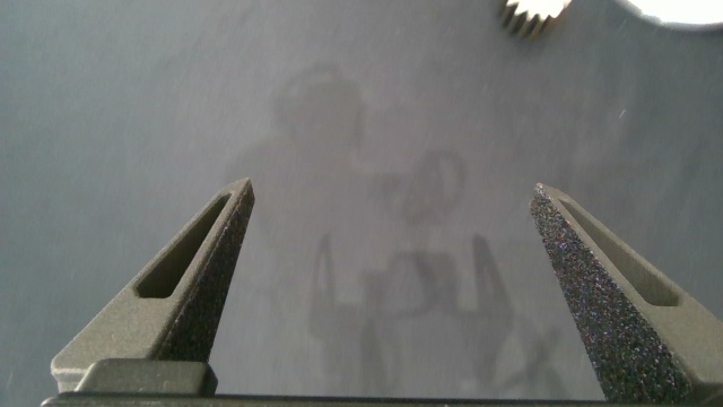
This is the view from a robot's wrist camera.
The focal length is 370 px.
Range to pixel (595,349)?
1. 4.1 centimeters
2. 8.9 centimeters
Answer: 2
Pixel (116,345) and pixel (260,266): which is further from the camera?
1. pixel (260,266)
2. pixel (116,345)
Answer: 1
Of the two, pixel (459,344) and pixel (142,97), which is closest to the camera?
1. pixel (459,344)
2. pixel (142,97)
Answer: 1
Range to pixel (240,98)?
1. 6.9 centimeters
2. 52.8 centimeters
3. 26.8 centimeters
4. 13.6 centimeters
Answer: 3
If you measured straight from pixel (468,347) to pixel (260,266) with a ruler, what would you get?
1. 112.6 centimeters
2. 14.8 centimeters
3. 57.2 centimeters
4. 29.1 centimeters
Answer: 2
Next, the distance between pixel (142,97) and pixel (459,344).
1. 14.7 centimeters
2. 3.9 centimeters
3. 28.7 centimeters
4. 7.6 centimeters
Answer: 3
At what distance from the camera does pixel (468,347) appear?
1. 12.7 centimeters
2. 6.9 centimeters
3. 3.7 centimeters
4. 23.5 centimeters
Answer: 4
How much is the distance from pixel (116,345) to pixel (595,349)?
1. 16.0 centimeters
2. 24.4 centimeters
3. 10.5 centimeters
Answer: 3
